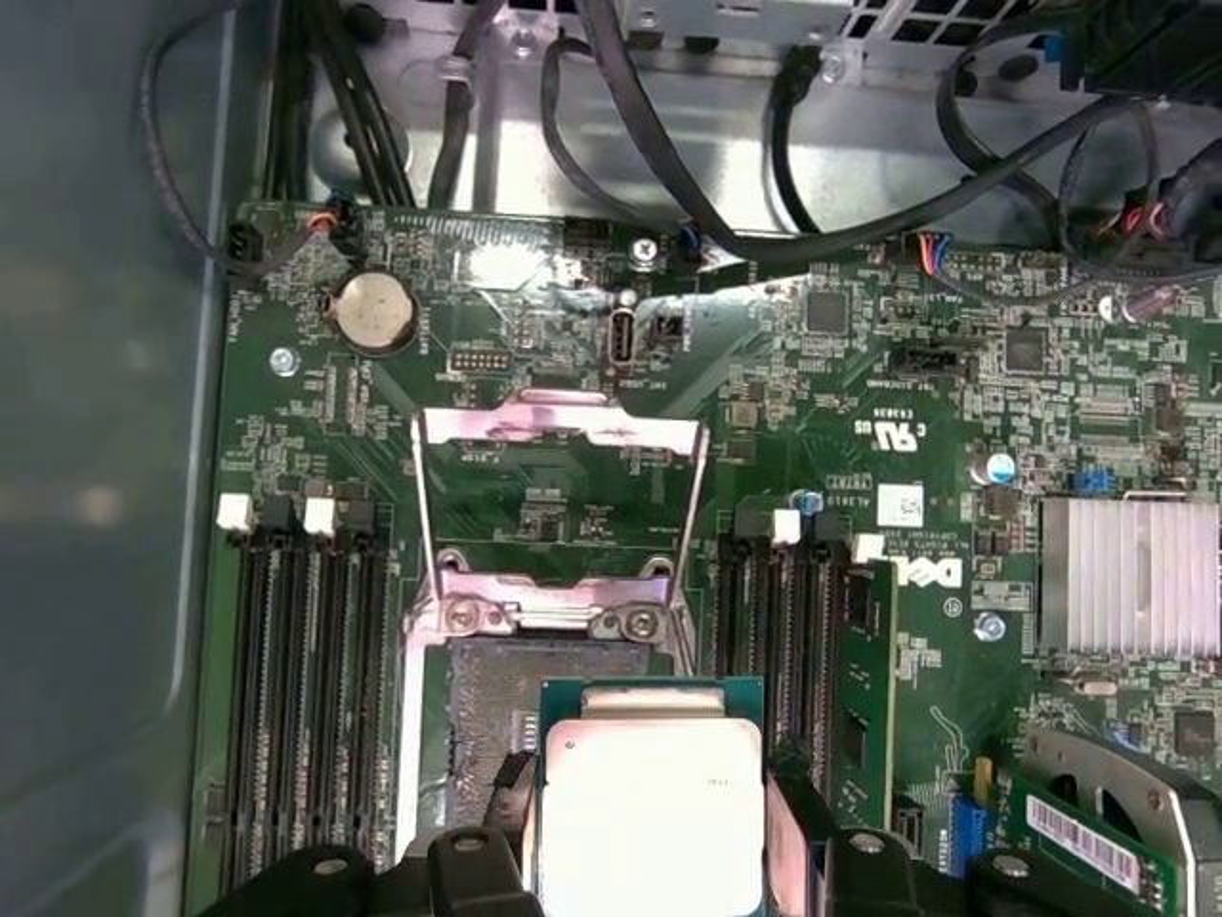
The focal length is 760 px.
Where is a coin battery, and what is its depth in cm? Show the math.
Location: (377, 308)
Edges: (341, 278), (407, 345)
Size in the image = sqrt((407 - 341)^2 + (345 - 278)^2) = 94 px
Actual size: about 2.4 cm
Distance = focal length * actual size / size in the image = 760 * 2.4 / 94 = 19.4 cm
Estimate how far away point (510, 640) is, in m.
0.197
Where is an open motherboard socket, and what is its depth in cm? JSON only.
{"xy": [489, 702], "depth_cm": 19.7}
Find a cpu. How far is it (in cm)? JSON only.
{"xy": [652, 803], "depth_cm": 14.5}
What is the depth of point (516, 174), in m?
0.222
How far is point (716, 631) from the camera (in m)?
0.203
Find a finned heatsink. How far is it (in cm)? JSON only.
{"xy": [1131, 574], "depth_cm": 20.2}
